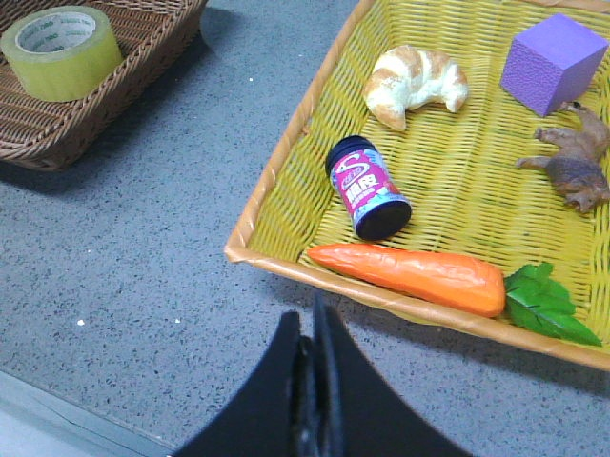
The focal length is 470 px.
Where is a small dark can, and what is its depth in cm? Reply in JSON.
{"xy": [377, 208], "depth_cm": 34.7}
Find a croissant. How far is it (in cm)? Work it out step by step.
Position in the image: (410, 78)
Opposite edges: (365, 100), (459, 68)
Size in pixels = sqrt((459 - 365)**2 + (100 - 68)**2) = 99 px
True size ~ 9.5 cm
Depth = focal length * true size / size in pixels = 470 * 9.5 / 99 = 45.1 cm
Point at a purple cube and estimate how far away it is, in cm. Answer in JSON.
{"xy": [556, 56], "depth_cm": 42.2}
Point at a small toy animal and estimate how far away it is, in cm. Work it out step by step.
Position in the image: (575, 171)
Opposite edges: (539, 128), (604, 175)
Size in pixels = sqrt((604 - 539)**2 + (175 - 128)**2) = 80 px
True size ~ 6.6 cm
Depth = focal length * true size / size in pixels = 470 * 6.6 / 80 = 38.8 cm
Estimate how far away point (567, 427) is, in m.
0.299
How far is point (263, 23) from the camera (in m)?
0.616
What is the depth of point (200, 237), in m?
0.402
